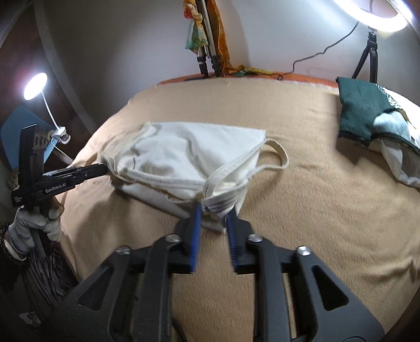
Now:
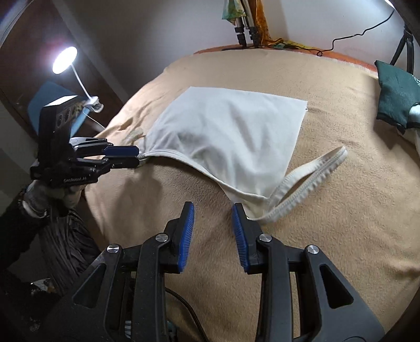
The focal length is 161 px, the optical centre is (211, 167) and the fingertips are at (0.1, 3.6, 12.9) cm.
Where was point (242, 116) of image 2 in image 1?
[201, 148]
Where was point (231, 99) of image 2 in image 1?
[191, 132]
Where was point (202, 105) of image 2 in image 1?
[164, 138]
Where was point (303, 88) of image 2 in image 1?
[261, 117]
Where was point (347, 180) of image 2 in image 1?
[310, 205]
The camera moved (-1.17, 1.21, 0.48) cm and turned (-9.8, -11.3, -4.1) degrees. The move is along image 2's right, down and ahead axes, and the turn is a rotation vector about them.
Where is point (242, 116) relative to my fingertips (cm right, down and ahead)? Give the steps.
In image 1: (201, 148)
Lens distortion: small
Without the rotation = (201, 148) rotated by (9.8, 11.3, 4.1) degrees = (236, 119)
Shift in x = 236 - 242 = -6 px, too small to triangulate
Depth ≈ 21.2 cm
Right of the camera ≈ 4.2 cm
Down from the camera ≈ -7.0 cm
Offset = (right, down, depth) - fingertips = (4.2, -7.0, 21.2) - (0.1, 3.6, 12.9) = (4.1, -10.6, 8.3) cm
Between the fingers? no
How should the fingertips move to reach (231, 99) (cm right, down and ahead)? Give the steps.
In image 1: (191, 132)
Lens distortion: small
Without the rotation = (191, 132) rotated by (9.8, 11.3, 4.1) degrees = (226, 102)
Shift in x = 226 - 231 = -5 px, too small to triangulate
Depth ≈ 23.8 cm
Right of the camera ≈ 3.2 cm
Down from the camera ≈ -10.7 cm
Offset = (right, down, depth) - fingertips = (3.2, -10.7, 23.8) - (0.1, 3.6, 12.9) = (3.1, -14.3, 10.9) cm
Between the fingers? no
